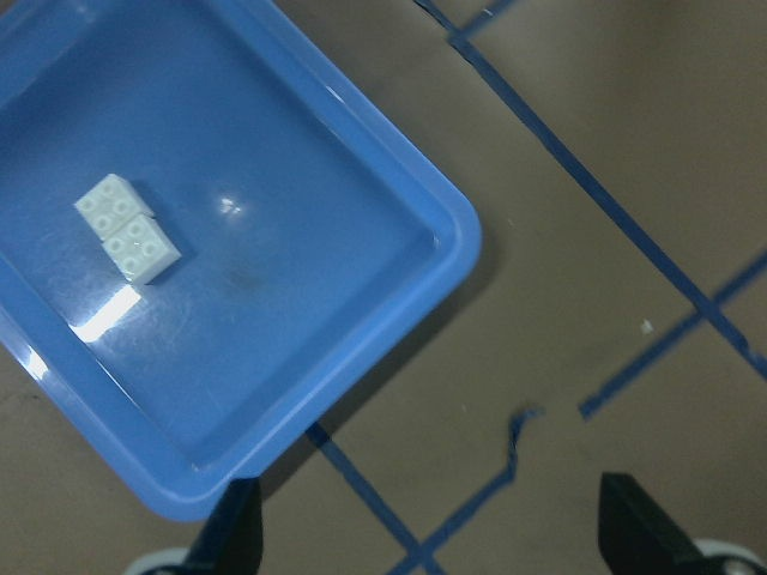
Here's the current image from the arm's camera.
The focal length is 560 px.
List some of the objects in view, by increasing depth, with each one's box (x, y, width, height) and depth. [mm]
1. white toy brick: [102, 213, 79, 71]; 352 mm
2. white toy brick: [74, 174, 79, 67]; 356 mm
3. blue plastic tray: [0, 0, 479, 520]; 367 mm

